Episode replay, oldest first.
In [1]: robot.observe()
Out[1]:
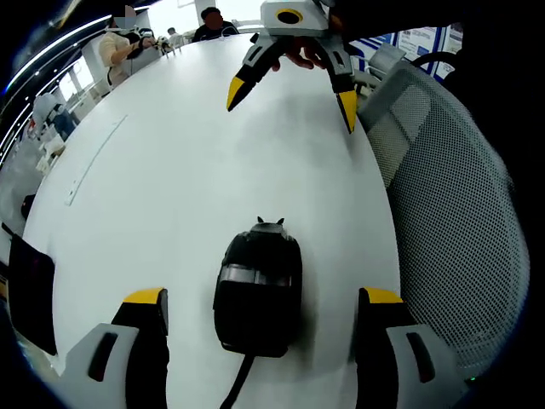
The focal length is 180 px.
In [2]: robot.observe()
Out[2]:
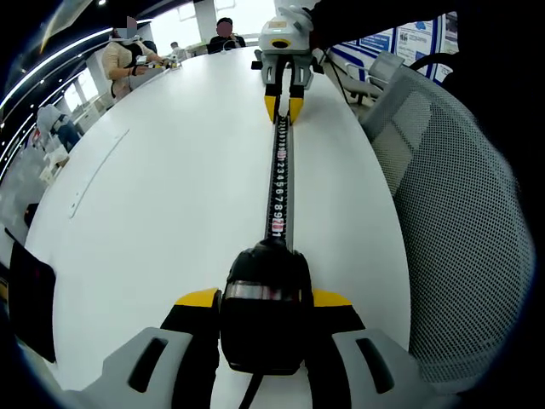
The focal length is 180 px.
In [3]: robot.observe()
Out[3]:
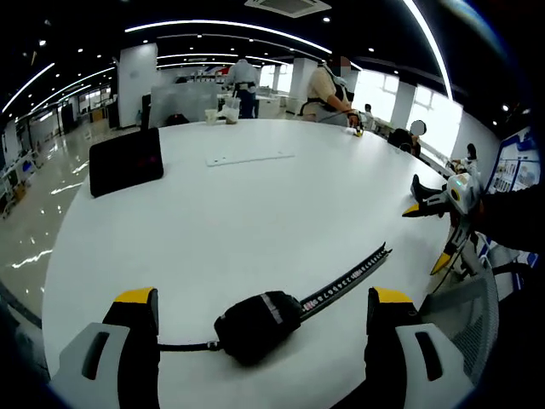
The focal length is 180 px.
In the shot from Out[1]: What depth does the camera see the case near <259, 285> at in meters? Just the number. 0.07
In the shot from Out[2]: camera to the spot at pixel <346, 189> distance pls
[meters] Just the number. 0.22
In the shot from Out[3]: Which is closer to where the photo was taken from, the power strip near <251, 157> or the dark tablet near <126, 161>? dark tablet
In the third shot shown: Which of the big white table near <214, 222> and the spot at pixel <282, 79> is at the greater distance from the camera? spot at pixel <282, 79>
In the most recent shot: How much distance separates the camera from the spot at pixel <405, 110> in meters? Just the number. 3.38
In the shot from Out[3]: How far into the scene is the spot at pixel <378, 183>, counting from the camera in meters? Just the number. 0.59
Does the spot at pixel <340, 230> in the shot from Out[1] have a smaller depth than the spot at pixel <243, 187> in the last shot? yes
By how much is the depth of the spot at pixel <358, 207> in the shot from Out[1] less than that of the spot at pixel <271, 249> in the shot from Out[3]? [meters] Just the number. 0.09
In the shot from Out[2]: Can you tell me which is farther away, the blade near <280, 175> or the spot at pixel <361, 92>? spot at pixel <361, 92>
